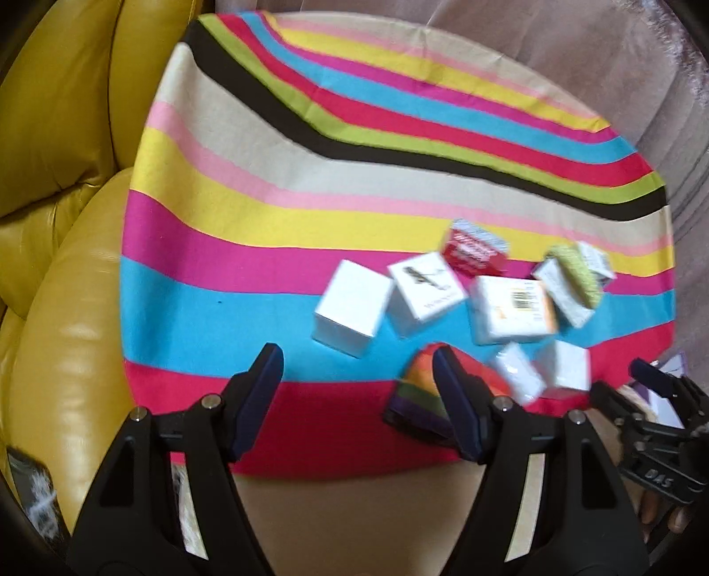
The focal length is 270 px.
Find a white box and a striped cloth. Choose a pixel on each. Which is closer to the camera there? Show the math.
White box: at (350, 309), depth ~ 14.6 cm
Striped cloth: at (301, 142), depth ~ 26.5 cm
Compare the depths: 14.6 < 26.5
Answer: white box
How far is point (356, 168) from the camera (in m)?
0.283
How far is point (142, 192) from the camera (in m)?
0.128
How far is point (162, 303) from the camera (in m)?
0.149
